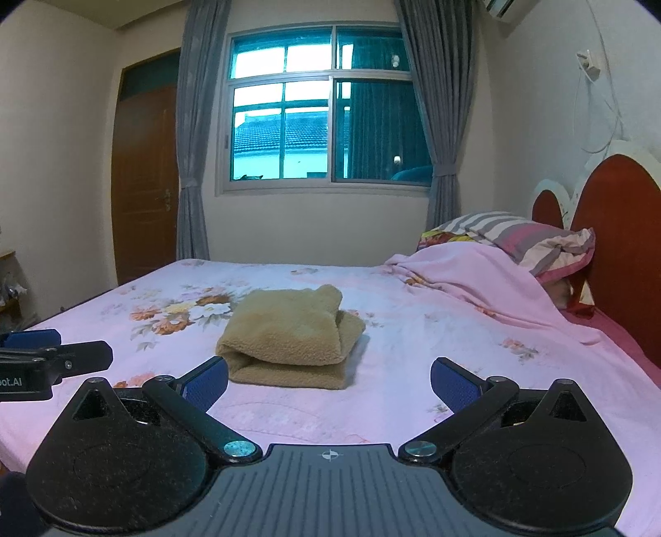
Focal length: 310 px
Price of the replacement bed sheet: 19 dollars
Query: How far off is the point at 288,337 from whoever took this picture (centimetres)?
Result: That's 51.4 centimeters.
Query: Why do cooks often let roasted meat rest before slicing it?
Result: Resting helps the meat hold on to its juices when it is cut.
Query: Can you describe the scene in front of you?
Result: I see a bedroom with a large bed covered in a pale floral sheet, with a folded tan cloth on top and a striped pillow near the headboard. Behind it are a window with grey curtains and a brown door. Black gripper parts are visible along the bottom of my view.
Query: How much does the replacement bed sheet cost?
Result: 19 dollars
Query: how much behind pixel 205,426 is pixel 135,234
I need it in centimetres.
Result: Roughly 215.6 centimeters farther from the camera.
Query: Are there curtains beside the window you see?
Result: Yes, there are.
